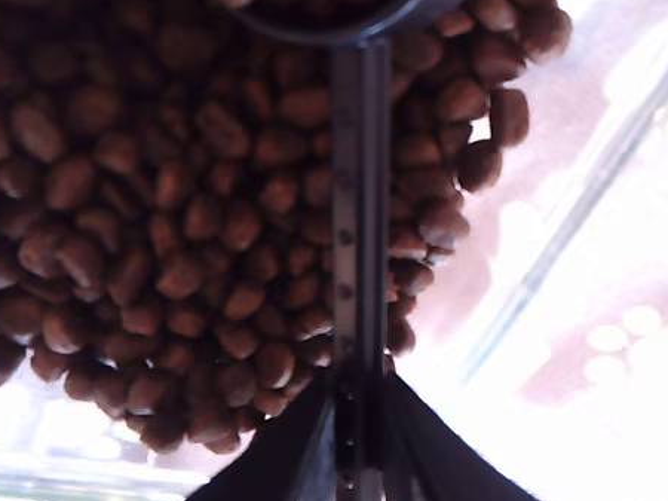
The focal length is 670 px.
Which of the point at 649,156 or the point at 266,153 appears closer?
the point at 266,153

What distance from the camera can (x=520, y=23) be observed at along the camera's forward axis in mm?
110

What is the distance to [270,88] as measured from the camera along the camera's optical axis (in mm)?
116

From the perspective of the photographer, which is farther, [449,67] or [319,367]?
[319,367]

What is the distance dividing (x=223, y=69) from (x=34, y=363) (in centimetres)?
6.5

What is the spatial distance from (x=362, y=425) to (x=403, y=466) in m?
0.017

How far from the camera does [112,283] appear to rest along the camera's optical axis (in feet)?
0.389

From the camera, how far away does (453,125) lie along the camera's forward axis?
0.383 feet

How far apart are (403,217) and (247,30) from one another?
0.141 ft

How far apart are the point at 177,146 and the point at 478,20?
0.054 m

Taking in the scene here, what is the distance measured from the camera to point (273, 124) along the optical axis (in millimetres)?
117

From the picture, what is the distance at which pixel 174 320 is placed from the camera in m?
0.123

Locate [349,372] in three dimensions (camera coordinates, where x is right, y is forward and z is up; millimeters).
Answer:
(3, 114, -21)

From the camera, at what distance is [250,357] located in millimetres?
131

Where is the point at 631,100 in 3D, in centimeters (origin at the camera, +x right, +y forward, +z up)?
(7.2, 16.2, 3.6)

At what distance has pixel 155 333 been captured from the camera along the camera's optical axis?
126mm

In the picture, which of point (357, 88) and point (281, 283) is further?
point (281, 283)

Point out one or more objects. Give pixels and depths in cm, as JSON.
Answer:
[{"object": "cat food", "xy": [101, 191], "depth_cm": 11.3}, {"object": "spoon", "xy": [359, 262], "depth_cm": 10.7}]
